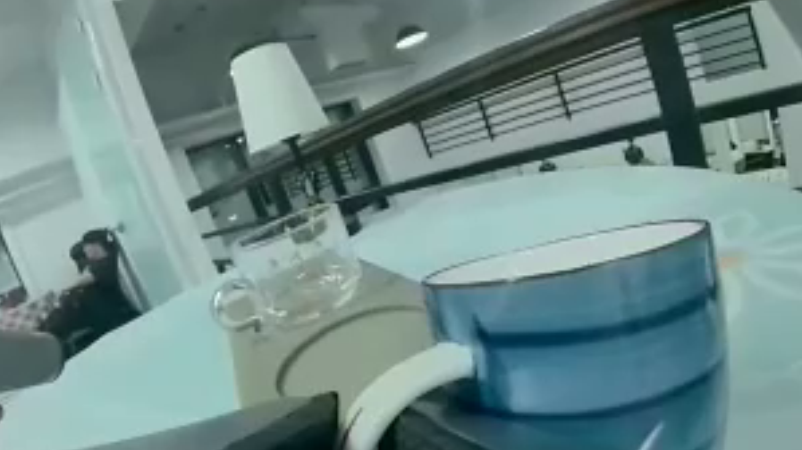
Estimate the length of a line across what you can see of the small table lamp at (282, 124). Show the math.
Physical size ~ 21.7 cm
Edges: (247, 53), (302, 163)
Apparent size = sqrt((302 - 247)**2 + (163 - 53)**2) = 123 px
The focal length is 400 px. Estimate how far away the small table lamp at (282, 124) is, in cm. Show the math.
Distance from the camera = focal length * physical size / apparent size = 400 * 21.7 / 123 = 70.6 cm
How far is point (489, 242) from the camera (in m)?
0.435
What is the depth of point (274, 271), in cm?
22.9
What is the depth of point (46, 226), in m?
3.453
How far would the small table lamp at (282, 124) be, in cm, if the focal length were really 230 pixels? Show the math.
Distance from the camera = focal length * physical size / apparent size = 230 * 21.7 / 123 = 40.6 cm
